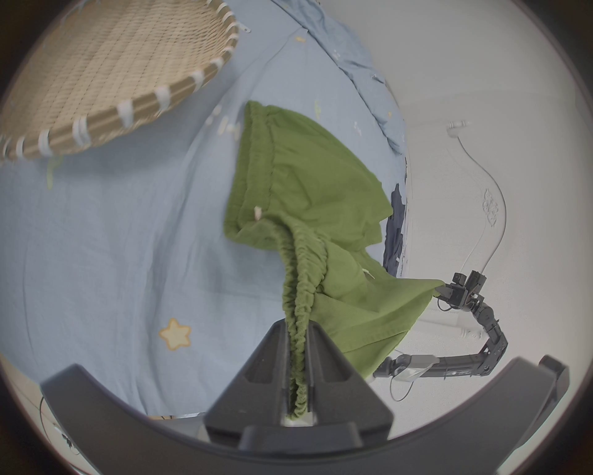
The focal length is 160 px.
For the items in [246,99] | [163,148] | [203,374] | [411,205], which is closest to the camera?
[163,148]

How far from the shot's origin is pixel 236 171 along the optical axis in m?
0.172

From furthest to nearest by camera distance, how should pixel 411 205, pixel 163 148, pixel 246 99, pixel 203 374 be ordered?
pixel 411 205 > pixel 246 99 > pixel 203 374 > pixel 163 148

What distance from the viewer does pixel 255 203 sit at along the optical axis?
0.173m

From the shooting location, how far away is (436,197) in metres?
0.805

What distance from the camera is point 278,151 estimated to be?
0.631ft

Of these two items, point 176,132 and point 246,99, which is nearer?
point 176,132

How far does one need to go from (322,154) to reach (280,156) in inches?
3.66

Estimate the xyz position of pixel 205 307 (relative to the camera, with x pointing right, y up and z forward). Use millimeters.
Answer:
(-101, -76, 154)

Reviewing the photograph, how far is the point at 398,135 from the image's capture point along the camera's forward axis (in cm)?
66.1

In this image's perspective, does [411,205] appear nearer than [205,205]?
No

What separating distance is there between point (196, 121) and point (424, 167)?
131.5cm

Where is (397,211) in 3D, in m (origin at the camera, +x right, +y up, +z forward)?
(0.476, 0.128, 0.676)

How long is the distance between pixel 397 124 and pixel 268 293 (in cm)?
94.2

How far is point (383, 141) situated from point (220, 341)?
89.2 cm

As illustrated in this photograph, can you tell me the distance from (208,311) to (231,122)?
0.736 feet

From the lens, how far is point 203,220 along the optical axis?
15.3 centimetres

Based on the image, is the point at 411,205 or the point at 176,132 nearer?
the point at 176,132

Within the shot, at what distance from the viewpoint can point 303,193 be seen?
0.222 m

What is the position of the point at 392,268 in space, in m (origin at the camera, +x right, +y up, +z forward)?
(0.409, -0.131, 0.613)

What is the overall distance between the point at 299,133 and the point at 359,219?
21.3 cm

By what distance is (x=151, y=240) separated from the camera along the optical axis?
0.384 feet

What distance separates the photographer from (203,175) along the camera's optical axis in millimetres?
149
